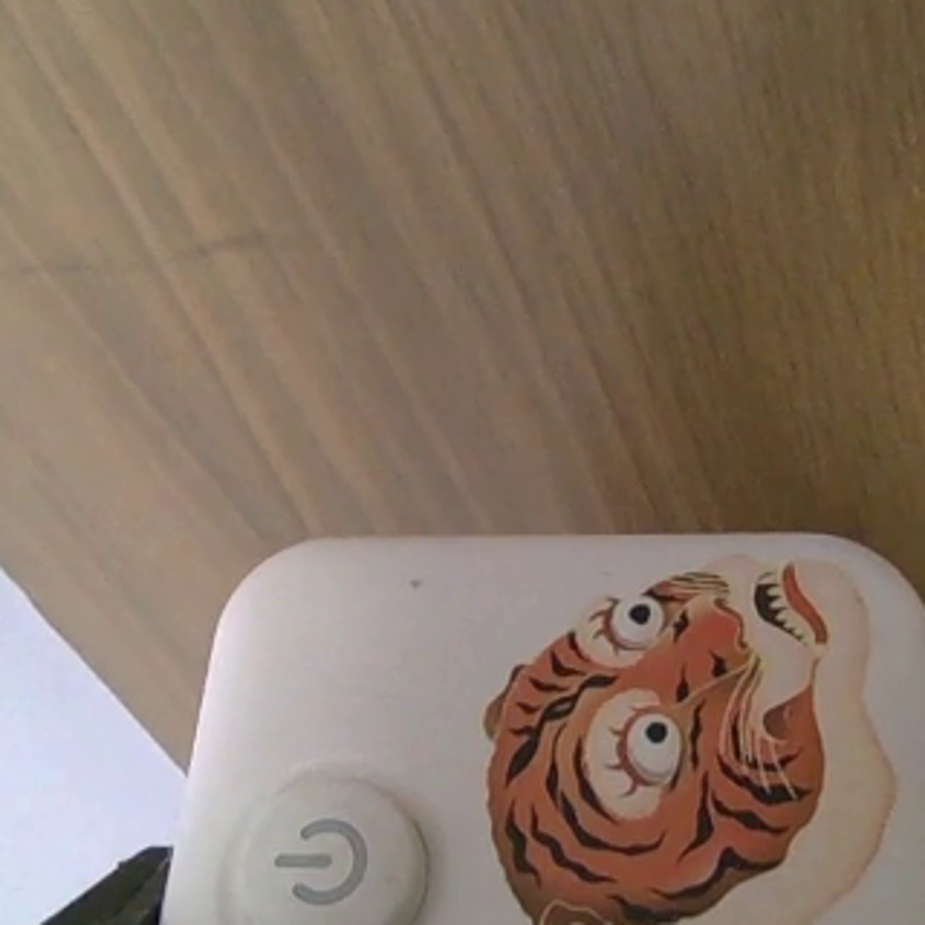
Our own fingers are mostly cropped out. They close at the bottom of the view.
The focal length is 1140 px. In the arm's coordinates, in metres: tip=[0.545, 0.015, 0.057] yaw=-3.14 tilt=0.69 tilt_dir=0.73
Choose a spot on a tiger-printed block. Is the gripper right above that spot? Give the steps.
Tiger-printed block: pixel (596, 753)
Spot straight below the gripper: (769, 582)
Error right in the picture ~ 0.000 m
Error up in the picture ~ 0.022 m, after correcting for the viewing angle (in raw pixels, the point is below the landing spot)
Picture right, in the arm's axes = (cos(yaw), sin(yaw)) = (cos(-3.14), sin(-3.14)) = (-1.000, -0.002)
Picture up, in the arm's axes = (-sin(yaw), cos(yaw)) = (0.002, -1.000)
Move = error right * picture right + error up * picture up = 0.000 * (-1.000, -0.002) + 0.022 * (0.002, -1.000) = (0.000, -0.022) m
New position = tip + move = (0.545, 0.015) + (0.000, -0.022) = (0.545, -0.007) m
Distance to move = sqrt(0.000**2 + (-0.022)**2) = 0.022 m
Lined up (within 0.02 m)? 0.022 >= 0.02, so no
